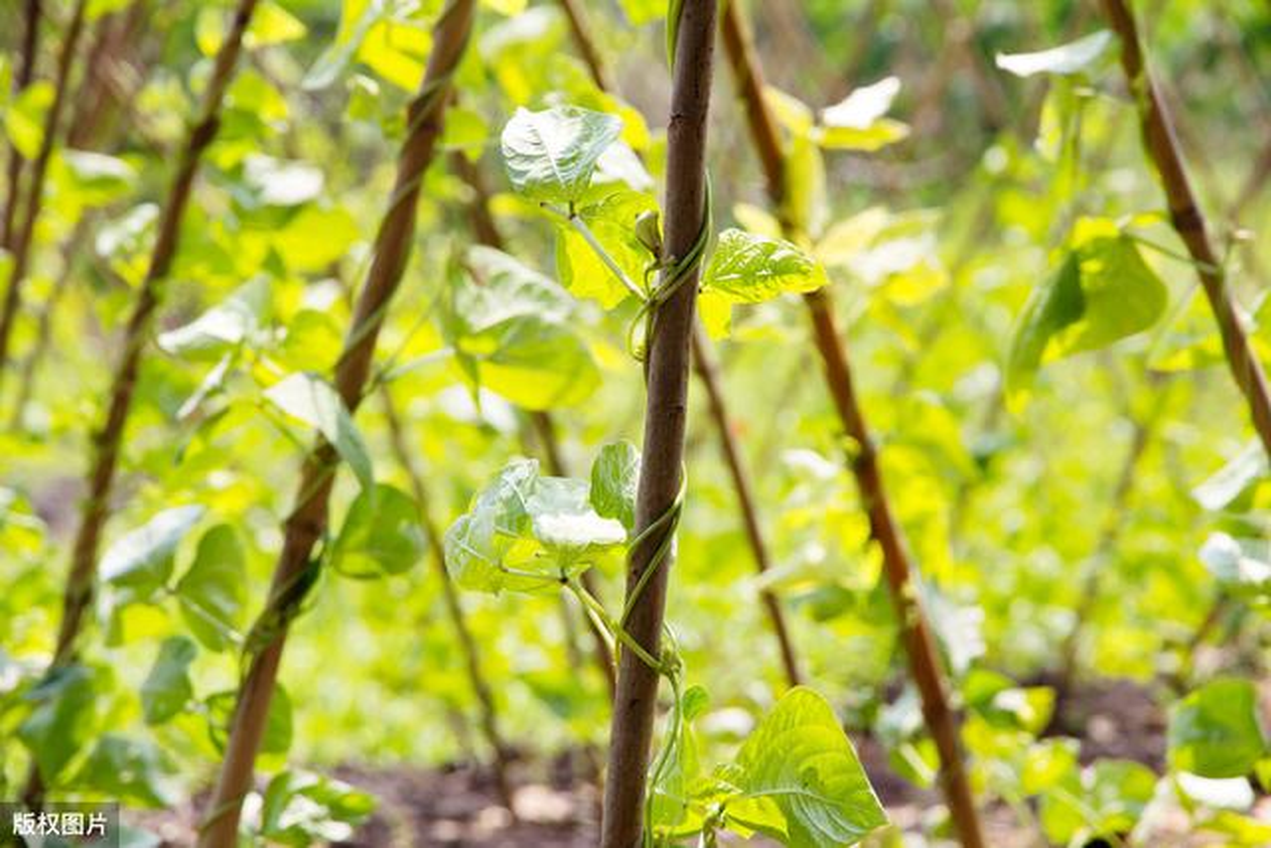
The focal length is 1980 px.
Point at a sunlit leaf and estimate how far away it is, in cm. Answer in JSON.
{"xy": [1087, 300], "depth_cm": 151.8}
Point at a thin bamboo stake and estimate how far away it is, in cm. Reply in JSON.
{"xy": [451, 600], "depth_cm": 238.2}
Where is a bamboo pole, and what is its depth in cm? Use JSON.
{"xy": [539, 420], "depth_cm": 222.7}
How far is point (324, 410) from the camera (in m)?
1.400
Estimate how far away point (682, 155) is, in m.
1.221
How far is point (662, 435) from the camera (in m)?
1.225
